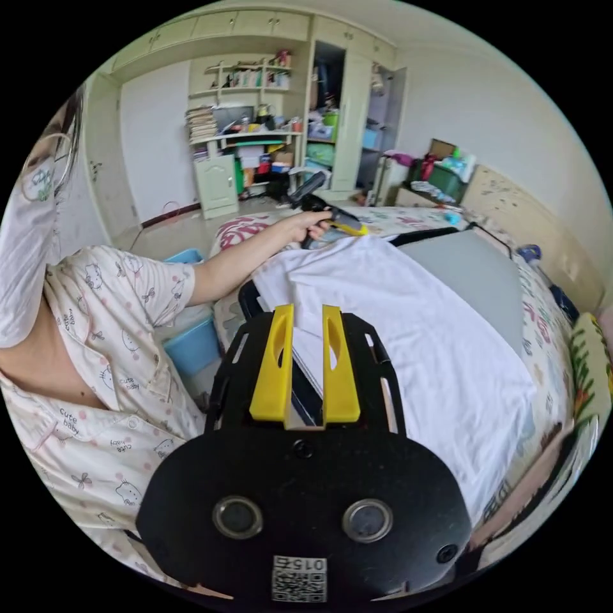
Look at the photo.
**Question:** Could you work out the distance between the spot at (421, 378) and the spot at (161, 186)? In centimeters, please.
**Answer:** 393.6

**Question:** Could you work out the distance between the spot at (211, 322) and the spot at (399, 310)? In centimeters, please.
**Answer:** 73.7

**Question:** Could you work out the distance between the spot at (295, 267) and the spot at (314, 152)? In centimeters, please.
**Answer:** 315.2

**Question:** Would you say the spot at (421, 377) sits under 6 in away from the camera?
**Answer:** no

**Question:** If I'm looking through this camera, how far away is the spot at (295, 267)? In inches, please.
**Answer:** 18.7

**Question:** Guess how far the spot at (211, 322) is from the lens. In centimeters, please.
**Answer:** 75.0

